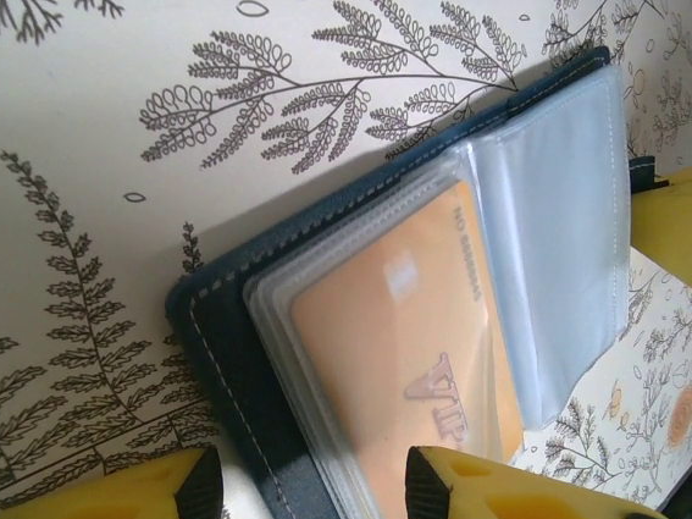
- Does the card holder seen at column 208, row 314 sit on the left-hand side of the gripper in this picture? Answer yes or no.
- yes
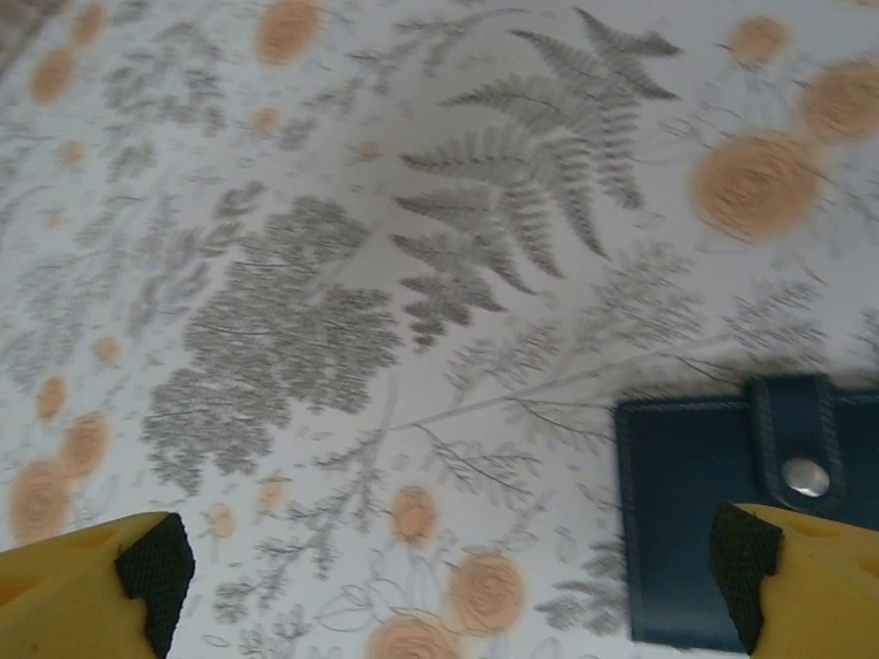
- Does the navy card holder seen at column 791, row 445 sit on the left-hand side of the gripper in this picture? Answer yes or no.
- no
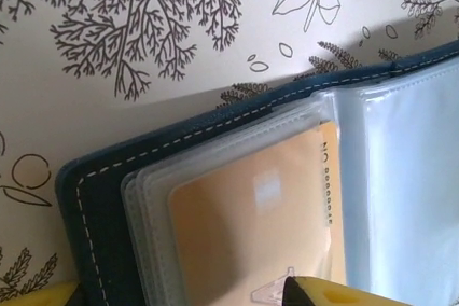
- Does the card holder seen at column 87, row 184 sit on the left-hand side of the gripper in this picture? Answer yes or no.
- yes
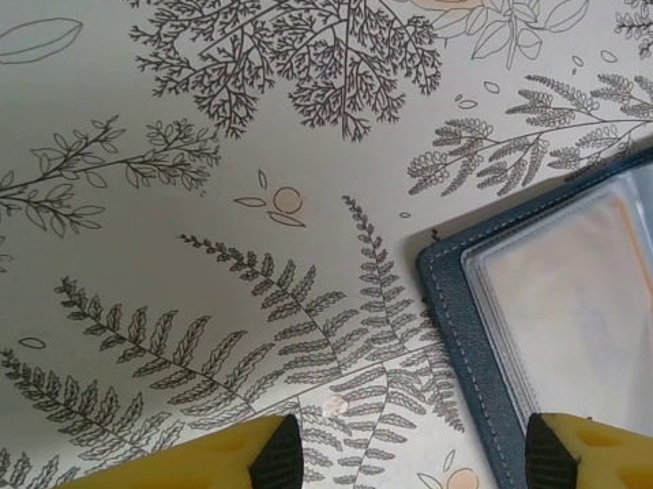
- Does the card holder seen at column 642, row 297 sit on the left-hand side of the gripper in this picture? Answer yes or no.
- no
